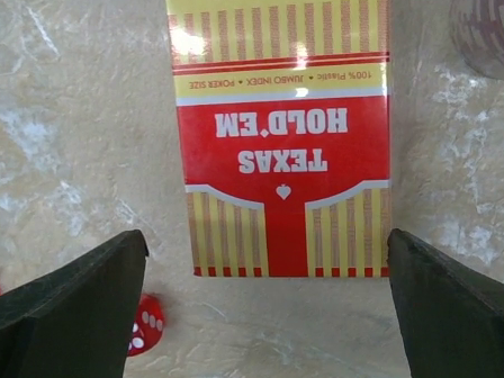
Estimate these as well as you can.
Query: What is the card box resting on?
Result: A mottled stone-like surface
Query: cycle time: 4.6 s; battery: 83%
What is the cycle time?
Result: The cycle time is 4.6 s.
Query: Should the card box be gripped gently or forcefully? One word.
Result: Gently
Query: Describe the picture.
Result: A red and yellow Texas Hold'em card box lies upside down to the camera on a mottled surface between two dark gripper fingers, with a red die at the lower left and part of a clear object at the upper right.
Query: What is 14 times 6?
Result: 14 times 6 is 84.
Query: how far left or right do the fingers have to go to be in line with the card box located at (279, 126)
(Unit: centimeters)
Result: 0.5 cm right, roughly.
